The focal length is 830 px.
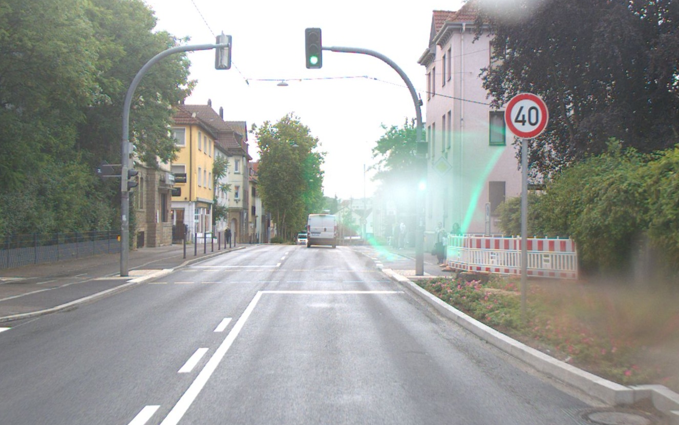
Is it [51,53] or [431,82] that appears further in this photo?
[431,82]

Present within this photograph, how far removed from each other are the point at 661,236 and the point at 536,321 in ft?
17.6

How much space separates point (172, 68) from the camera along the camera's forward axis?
36.7m

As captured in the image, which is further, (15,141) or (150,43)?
(150,43)

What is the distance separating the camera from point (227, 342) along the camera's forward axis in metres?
9.97

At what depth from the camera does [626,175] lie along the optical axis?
17.2 m

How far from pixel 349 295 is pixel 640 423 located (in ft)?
33.5

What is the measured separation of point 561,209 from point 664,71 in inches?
150

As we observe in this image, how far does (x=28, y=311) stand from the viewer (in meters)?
13.4

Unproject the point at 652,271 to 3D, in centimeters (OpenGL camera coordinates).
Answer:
(626, -112, -1641)

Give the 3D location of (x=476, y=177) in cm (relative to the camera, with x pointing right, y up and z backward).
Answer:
(652, 157, -3909)

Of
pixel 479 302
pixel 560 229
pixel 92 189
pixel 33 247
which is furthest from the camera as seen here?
pixel 92 189

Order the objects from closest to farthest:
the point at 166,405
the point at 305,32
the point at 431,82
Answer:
the point at 166,405 < the point at 305,32 < the point at 431,82

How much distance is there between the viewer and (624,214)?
16.9 m

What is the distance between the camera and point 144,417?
634cm

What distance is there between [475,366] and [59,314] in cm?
786

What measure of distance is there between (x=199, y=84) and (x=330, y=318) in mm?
30825

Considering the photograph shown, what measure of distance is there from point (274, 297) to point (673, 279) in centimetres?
719

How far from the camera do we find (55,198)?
99.4 ft

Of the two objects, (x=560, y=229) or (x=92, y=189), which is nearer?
(x=560, y=229)

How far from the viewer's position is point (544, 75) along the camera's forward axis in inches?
948

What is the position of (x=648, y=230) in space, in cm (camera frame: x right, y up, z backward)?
(540, -30, -1434)

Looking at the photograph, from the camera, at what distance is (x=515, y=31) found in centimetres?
2430
